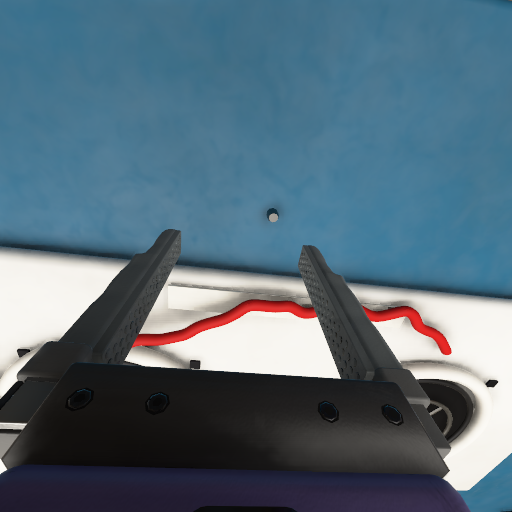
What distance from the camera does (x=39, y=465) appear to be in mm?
41

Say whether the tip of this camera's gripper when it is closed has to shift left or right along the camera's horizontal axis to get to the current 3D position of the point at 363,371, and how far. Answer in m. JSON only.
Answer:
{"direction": "right", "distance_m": 0.045}

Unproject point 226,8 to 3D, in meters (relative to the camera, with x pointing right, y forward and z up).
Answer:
(-0.029, 0.240, 0.241)

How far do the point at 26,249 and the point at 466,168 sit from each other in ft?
1.944

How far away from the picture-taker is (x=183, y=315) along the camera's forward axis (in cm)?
37.2

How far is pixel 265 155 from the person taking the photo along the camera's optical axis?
302mm

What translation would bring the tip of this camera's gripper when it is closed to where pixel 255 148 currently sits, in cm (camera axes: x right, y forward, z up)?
(0.9, 13.0, 12.5)

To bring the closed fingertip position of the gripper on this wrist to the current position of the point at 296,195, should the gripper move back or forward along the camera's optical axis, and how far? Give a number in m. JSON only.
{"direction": "forward", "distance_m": 0.158}

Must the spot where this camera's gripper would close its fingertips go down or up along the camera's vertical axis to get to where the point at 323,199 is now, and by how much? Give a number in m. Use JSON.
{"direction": "up", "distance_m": 0.071}

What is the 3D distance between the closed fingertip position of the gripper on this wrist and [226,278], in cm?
18.8

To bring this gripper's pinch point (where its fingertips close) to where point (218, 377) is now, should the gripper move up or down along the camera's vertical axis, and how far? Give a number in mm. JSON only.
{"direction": "down", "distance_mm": 34}

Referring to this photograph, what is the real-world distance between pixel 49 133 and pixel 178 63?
169 millimetres

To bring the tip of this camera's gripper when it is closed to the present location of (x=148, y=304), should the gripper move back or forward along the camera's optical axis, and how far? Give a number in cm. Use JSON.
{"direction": "back", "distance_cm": 6.0}

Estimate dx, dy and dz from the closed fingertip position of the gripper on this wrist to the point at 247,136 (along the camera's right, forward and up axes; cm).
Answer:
(-0.1, 12.4, 13.7)

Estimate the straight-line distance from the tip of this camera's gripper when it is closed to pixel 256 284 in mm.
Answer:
192

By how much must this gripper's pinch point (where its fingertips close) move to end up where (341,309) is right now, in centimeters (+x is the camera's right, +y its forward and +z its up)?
(4.7, -6.0, -2.8)

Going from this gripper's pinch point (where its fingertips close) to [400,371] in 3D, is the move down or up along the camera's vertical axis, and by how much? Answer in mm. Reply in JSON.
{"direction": "down", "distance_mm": 42}

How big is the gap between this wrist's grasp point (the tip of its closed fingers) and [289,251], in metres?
0.205

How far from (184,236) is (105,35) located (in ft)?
0.730

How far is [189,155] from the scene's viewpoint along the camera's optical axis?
0.299m
